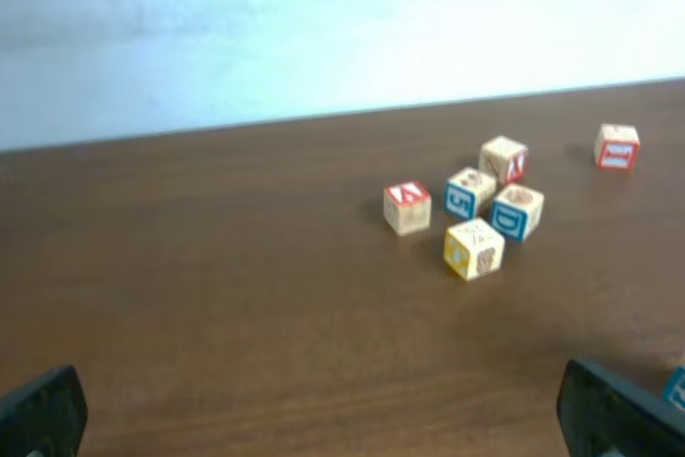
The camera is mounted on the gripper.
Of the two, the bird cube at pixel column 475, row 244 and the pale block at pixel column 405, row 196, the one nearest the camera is the bird cube.
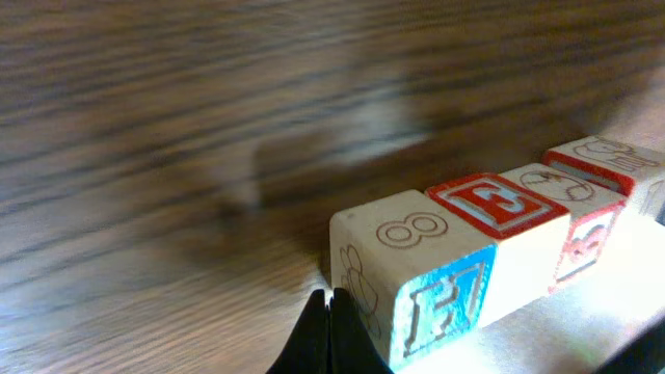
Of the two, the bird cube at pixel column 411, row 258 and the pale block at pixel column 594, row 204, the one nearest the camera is the bird cube.
